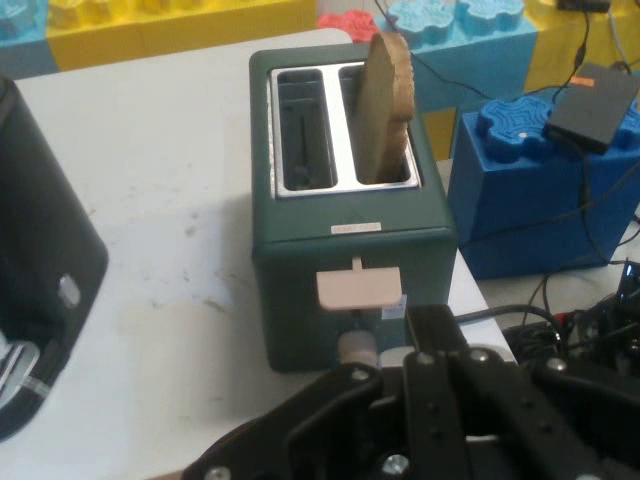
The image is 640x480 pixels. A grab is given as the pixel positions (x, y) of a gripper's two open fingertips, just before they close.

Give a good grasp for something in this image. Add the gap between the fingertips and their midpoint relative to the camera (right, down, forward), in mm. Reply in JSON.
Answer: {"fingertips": [[361, 93], [422, 87]], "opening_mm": 43, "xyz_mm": [49, -102, 417]}

